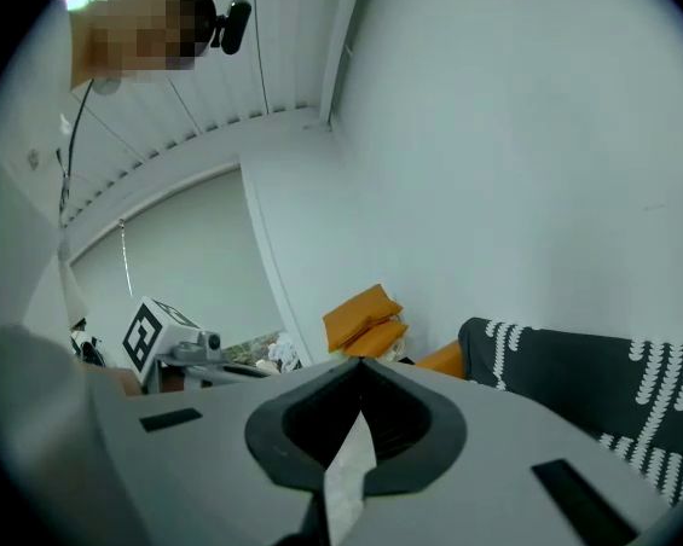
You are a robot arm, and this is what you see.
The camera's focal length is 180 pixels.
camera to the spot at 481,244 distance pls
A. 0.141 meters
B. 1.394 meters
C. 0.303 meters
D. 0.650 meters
D
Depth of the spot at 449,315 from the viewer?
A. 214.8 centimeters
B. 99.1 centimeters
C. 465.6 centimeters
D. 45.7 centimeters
B
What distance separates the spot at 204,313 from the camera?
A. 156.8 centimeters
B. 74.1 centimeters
A
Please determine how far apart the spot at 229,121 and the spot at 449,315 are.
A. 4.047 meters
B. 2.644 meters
B
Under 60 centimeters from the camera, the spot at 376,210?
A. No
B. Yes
A
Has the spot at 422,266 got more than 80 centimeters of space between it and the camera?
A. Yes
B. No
A
